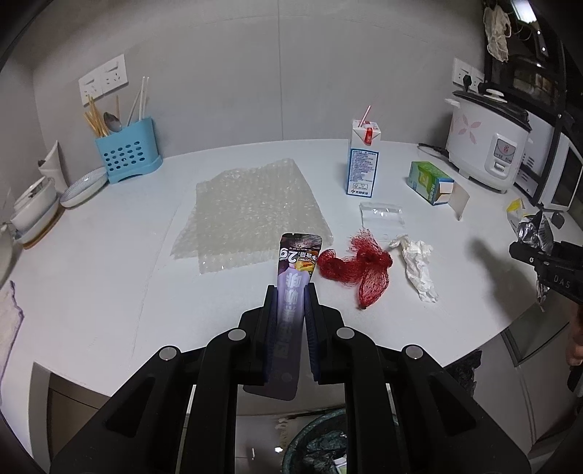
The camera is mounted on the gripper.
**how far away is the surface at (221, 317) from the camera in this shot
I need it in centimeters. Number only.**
19.2

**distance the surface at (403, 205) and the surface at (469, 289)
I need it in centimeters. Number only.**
17.2

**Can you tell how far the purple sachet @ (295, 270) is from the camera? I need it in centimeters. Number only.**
13.4

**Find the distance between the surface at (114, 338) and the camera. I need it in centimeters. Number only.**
16.3

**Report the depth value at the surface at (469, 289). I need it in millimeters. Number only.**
197

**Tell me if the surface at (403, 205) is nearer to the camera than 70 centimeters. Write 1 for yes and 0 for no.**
1

